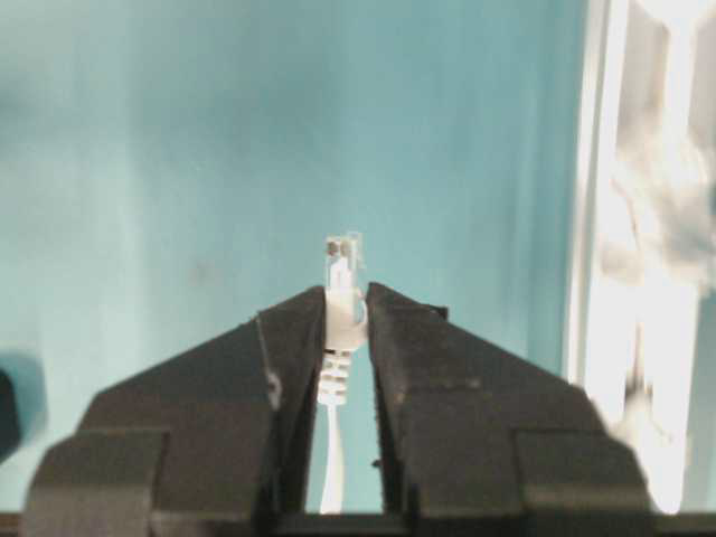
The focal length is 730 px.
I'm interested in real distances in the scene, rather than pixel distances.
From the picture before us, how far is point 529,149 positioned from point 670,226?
5.0cm

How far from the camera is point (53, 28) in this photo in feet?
0.72

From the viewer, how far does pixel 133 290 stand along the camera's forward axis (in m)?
0.24

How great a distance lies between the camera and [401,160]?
22.5 cm

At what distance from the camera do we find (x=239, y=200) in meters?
0.23

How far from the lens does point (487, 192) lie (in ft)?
0.74

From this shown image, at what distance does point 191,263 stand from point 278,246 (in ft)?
0.09

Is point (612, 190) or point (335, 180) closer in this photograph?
point (612, 190)

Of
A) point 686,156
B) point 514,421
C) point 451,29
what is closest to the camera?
point 514,421

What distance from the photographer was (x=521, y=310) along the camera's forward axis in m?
0.23

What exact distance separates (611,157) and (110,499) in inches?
6.30

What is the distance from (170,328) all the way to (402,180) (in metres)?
0.09

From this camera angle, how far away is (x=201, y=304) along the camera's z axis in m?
0.24

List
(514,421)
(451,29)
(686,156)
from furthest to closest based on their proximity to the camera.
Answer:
(451,29)
(686,156)
(514,421)

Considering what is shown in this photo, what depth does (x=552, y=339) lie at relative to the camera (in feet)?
0.77

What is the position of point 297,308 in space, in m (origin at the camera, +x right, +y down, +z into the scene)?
(-0.010, 0.005, 0.131)

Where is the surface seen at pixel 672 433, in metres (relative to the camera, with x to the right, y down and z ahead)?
(0.090, 0.044, 0.204)

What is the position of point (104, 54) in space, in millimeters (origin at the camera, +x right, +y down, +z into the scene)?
(-76, -68, 222)

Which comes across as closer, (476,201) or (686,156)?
(686,156)

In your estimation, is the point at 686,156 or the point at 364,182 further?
the point at 364,182

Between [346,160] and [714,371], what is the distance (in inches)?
5.31

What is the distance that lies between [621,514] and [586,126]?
159mm

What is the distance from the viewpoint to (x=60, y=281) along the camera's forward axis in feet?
0.78
